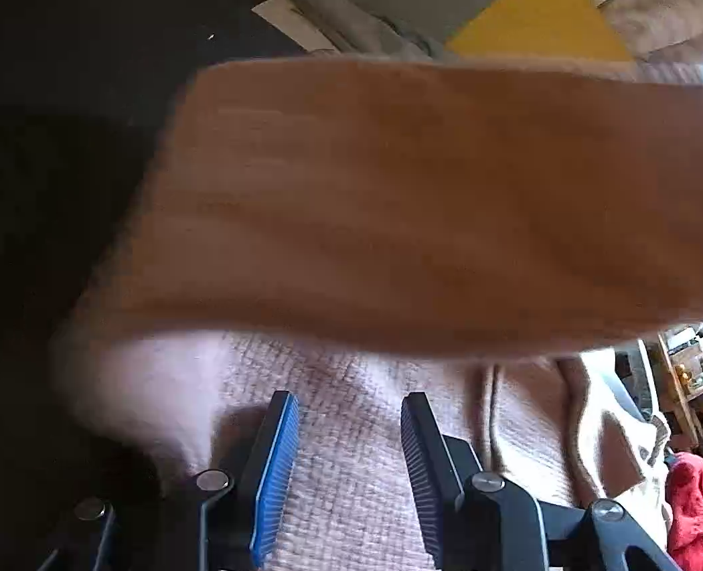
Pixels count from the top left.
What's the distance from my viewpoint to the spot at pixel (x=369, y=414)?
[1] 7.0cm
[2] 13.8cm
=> [2]
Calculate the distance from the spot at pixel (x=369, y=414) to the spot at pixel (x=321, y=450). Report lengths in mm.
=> 24mm
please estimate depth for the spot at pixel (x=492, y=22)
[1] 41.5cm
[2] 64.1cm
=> [2]
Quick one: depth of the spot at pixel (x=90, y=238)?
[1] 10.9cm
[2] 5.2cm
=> [1]
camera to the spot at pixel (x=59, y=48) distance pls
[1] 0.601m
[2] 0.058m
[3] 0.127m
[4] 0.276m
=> [3]
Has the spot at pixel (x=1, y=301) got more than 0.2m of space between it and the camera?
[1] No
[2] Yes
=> [1]
